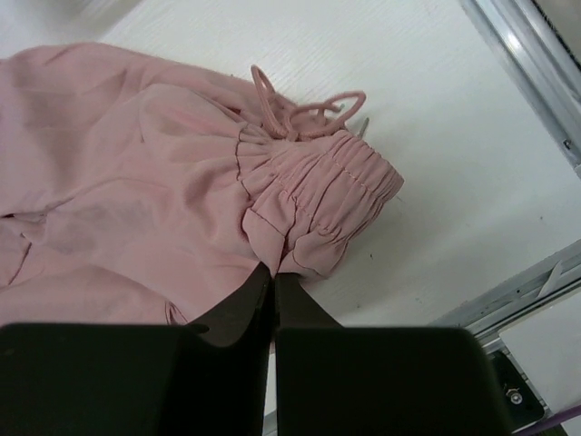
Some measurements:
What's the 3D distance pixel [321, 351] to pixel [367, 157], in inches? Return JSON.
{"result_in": 5.2}

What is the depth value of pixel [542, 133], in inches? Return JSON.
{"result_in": 11.6}

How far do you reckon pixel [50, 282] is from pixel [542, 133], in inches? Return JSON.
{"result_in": 19.0}

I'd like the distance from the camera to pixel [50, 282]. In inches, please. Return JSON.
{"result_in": 14.3}

